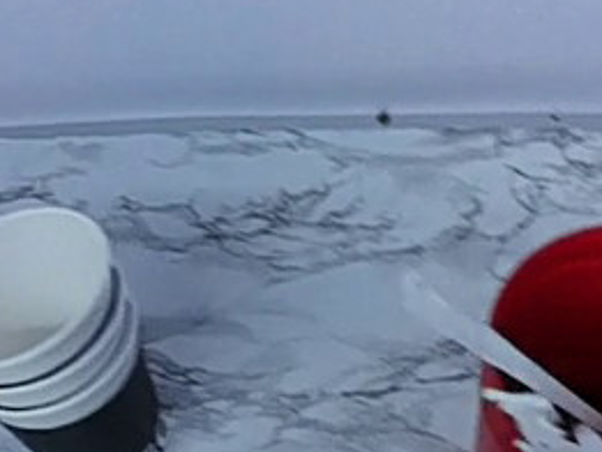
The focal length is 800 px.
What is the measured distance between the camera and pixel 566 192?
50.9 centimetres

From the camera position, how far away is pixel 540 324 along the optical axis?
0.981 ft

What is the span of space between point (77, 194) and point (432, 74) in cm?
27.7

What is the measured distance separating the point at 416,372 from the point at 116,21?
34.9 cm

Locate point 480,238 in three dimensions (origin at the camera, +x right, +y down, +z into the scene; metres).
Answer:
(0.113, 0.008, 0.490)

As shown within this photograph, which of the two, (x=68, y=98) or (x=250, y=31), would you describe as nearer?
(x=250, y=31)

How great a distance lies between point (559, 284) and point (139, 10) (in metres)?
0.40

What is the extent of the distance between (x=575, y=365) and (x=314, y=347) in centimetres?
16.6

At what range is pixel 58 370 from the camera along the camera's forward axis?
0.30 meters

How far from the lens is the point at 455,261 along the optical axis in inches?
18.89

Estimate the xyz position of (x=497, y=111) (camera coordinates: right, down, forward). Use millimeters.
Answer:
(151, -89, 598)

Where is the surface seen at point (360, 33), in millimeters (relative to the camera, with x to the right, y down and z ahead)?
(43, -139, 563)

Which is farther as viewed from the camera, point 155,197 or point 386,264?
point 155,197

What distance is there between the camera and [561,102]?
0.58m

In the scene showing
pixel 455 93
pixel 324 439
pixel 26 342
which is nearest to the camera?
pixel 26 342

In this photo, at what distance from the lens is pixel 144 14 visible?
576mm

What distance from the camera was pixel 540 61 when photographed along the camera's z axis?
0.56m

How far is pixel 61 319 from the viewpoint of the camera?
0.36 meters

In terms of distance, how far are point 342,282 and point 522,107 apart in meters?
0.22

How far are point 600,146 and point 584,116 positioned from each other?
0.04 metres

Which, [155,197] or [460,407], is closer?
[460,407]

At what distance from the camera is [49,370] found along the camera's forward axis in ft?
0.99

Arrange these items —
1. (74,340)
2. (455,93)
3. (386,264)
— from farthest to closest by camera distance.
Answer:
1. (455,93)
2. (386,264)
3. (74,340)
